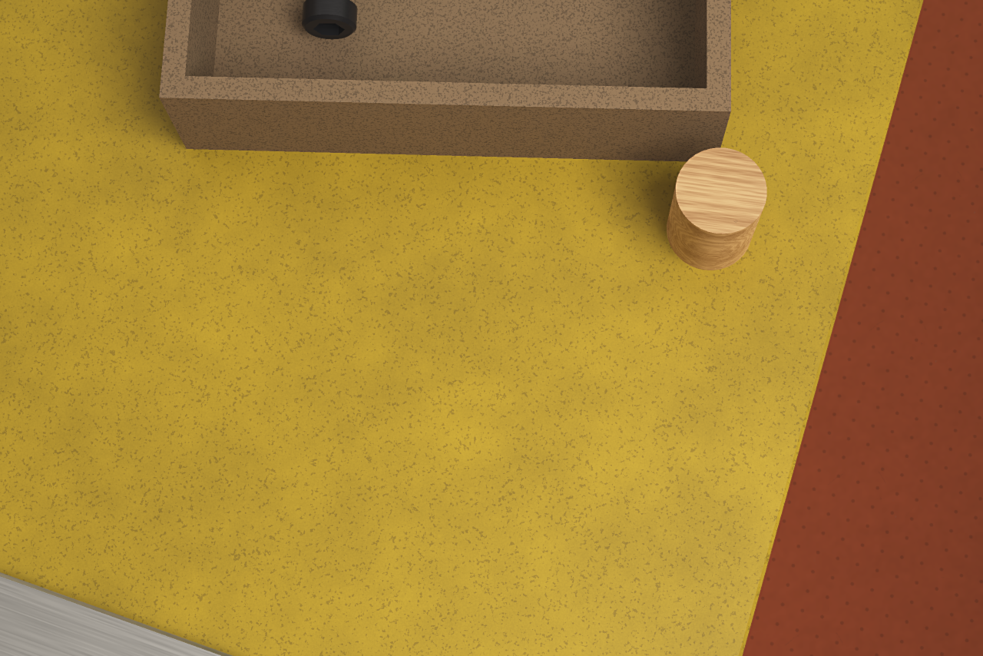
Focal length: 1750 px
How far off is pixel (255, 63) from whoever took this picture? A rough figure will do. About 1002mm.
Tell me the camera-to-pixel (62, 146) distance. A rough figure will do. About 995mm.
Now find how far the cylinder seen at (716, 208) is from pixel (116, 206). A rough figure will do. About 337mm.
